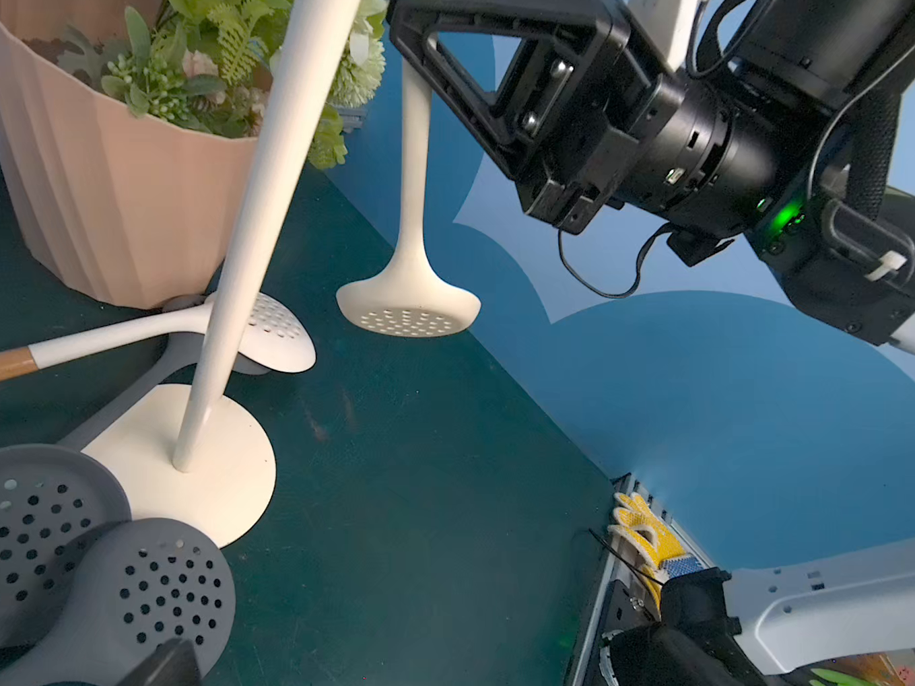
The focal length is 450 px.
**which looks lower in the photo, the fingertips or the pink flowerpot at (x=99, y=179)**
the fingertips

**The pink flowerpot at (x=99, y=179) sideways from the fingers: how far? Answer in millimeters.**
left: 209 millimeters

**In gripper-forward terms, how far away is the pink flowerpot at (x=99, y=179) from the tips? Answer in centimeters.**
25.6 centimeters

